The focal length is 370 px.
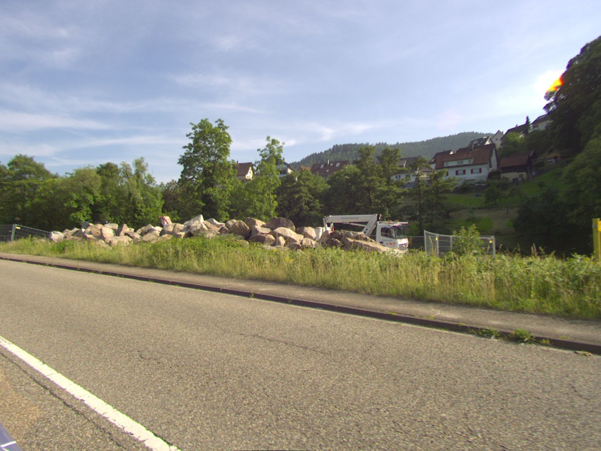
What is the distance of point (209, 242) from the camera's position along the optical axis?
15.2 meters

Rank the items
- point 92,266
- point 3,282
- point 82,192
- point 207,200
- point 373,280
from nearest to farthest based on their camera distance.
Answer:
point 373,280 < point 3,282 < point 92,266 < point 207,200 < point 82,192

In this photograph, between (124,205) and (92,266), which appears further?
(124,205)

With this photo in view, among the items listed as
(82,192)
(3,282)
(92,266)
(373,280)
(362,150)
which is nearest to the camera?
(373,280)

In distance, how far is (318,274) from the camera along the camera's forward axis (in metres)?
9.51

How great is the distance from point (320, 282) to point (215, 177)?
1422 inches

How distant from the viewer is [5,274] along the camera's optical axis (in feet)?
41.8

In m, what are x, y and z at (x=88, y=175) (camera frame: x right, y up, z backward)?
(-26.40, 6.03, -44.95)

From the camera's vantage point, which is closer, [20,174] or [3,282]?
[3,282]

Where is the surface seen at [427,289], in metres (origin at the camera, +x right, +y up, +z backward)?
(2.40, -1.17, -7.30)

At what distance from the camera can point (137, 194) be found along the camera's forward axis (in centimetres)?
4840

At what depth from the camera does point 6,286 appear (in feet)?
32.1

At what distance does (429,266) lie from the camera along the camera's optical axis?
8.58 m

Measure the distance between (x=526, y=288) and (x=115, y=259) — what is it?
44.2ft

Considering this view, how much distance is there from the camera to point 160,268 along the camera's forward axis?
12293 mm

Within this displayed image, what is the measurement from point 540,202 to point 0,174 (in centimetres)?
8983

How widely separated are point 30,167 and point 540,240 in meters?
83.2

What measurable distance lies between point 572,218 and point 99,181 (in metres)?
71.0

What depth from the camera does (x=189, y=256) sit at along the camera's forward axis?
40.8 feet

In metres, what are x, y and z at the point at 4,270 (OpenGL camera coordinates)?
(-11.76, -1.75, -14.13)

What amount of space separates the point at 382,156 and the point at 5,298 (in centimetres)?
7598

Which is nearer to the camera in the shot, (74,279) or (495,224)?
(74,279)

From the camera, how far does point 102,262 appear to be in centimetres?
1468
